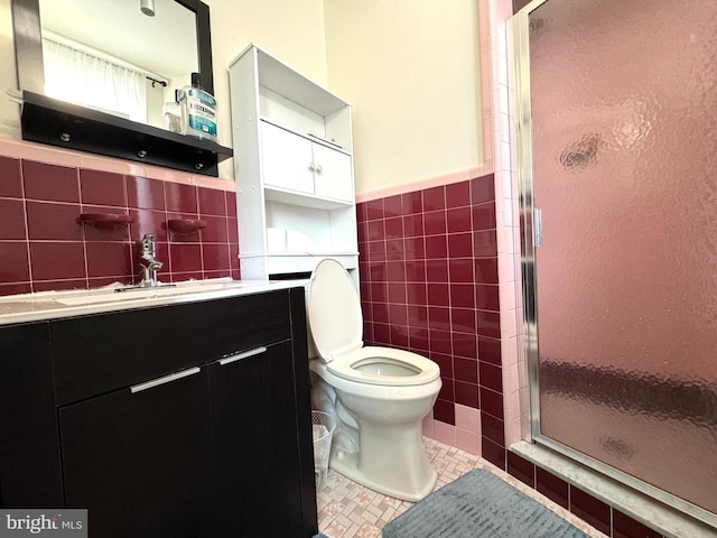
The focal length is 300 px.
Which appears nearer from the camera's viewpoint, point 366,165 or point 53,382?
point 53,382

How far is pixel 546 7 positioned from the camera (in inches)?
44.1

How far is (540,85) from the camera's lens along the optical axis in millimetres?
1160

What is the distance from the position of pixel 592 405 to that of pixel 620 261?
53 cm

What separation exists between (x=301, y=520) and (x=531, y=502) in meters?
0.80

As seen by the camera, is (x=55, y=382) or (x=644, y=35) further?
(x=644, y=35)

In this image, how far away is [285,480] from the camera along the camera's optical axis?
870 millimetres

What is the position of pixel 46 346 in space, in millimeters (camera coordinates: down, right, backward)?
(133, -533, -512)

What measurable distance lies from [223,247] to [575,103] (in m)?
1.46

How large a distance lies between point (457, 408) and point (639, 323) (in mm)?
767

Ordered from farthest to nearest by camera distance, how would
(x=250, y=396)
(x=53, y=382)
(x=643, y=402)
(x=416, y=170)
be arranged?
(x=416, y=170), (x=643, y=402), (x=250, y=396), (x=53, y=382)

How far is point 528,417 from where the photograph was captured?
1.25 meters

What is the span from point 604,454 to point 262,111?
1984 millimetres

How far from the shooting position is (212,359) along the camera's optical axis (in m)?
0.73

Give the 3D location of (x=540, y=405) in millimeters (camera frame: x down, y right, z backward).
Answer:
(557, 745, -1228)

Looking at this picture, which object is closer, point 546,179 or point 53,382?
point 53,382

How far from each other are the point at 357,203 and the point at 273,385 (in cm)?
113

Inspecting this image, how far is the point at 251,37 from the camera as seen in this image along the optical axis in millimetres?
1424

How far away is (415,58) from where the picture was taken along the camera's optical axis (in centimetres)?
141

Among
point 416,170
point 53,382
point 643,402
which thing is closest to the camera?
point 53,382

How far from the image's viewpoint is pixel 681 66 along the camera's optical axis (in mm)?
863

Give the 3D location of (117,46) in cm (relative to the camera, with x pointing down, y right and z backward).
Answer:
(-78, -85, -105)

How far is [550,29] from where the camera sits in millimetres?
1119
